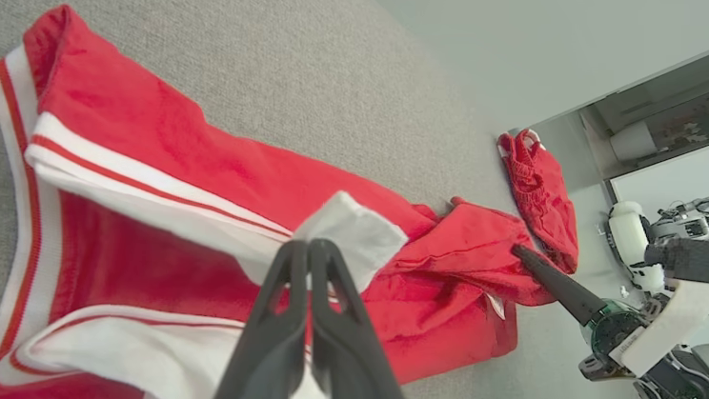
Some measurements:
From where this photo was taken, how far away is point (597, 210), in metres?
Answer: Around 3.391 m.
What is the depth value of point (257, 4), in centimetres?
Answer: Around 31.5 cm.
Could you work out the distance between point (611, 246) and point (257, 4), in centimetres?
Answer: Around 353.7 cm, point to point.
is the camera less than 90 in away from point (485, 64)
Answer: Yes.
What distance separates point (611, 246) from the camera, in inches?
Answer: About 130.7 in.
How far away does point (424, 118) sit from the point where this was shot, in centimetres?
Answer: Depth: 48.1 cm.
